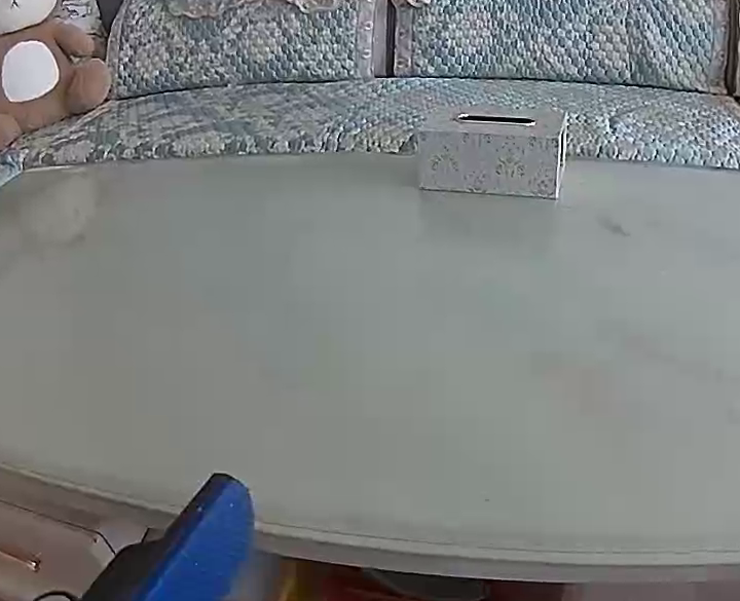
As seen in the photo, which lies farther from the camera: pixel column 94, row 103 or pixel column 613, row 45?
Farther: pixel column 94, row 103
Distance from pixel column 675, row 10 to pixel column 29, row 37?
About 186 cm, straight-line.
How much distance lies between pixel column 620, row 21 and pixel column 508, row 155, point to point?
They're about 96 cm apart.
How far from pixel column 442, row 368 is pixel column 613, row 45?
Best guess: 128 cm.
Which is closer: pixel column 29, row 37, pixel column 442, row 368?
Pixel column 442, row 368 is in front.
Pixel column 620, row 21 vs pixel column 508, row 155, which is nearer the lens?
It's pixel column 508, row 155.
